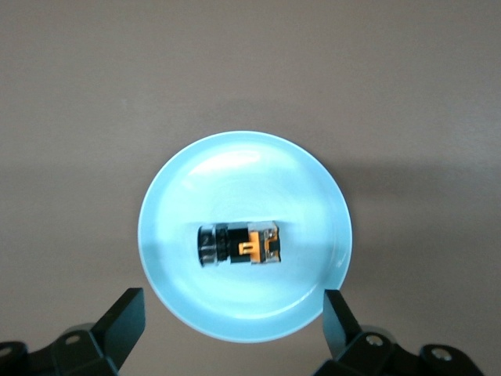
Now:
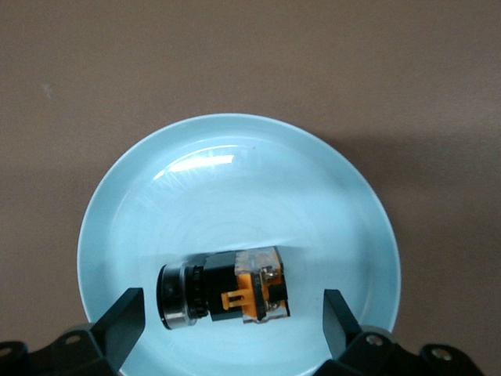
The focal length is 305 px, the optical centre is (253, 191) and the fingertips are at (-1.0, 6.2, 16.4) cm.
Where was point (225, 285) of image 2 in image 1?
[241, 239]
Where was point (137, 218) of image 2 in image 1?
[180, 195]
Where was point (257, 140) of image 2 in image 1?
[267, 150]
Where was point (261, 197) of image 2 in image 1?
[267, 188]
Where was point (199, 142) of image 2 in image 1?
[228, 147]
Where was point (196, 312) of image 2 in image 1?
[221, 255]
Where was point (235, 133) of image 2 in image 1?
[253, 144]
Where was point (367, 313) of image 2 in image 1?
[328, 272]
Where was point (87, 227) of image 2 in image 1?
[147, 200]
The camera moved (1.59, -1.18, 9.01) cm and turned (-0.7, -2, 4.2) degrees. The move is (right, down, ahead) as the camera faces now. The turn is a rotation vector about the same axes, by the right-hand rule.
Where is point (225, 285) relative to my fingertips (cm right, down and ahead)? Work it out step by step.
Match in image 1: (241, 239)
Lens distortion: small
With the camera's turn undone = (241, 239) rotated by (0.7, 2, -4.2) degrees = (255, 236)
Shift in y = 236 - 285 = -49 px
Pixels from centre = 236 - 191 = 45 px
Depth = (focal length × move down - pixels from centre × move ahead) / shift = (305 × (-1.18) - 45 × 9.01) / (-49) = (-359.9 - 405.45) / (-49) = -765.35 / (-49) = 15.6 cm
Right of the camera = (x - centre x) × depth / focal length = (225 - 253) × 15.6 / 305 = -1.4 cm
Down from the camera = (y - centre y) × depth / focal length = (285 - 191) × 15.6 / 305 = 4.8 cm
Offset = (right, down, depth) - fingertips = (-1.4, 4.8, 15.6) - (-1.0, 6.2, 16.4) = (-0.4, -1.4, -0.8) cm
Would closing now pinch that exact spot? maybe
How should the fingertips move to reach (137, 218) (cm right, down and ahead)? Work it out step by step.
Match in image 1: (180, 195)
Lens distortion: small
With the camera's turn undone = (180, 195) rotated by (0.7, 2, -4.2) degrees = (192, 196)
Shift in x = 192 - 137 = 55 px
Pixels from centre = 192 - 253 = -61 px
Depth = (focal length × move right - pixels from centre × move ahead) / shift = (305 × 1.59 - (-61) × 9.01) / 55 = (484.95 - (-549.61)) / 55 = 1034.56 / 55 = 18.8 cm
Right of the camera = (x - centre x) × depth / focal length = (137 - 253) × 18.8 / 305 = -7.2 cm
Down from the camera = (y - centre y) × depth / focal length = (218 - 191) × 18.8 / 305 = 1.7 cm
Offset = (right, down, depth) - fingertips = (-7.2, 1.7, 18.8) - (-1.0, 6.2, 16.4) = (-6.2, -4.5, 2.4) cm
Would closing now pinch that exact spot? no
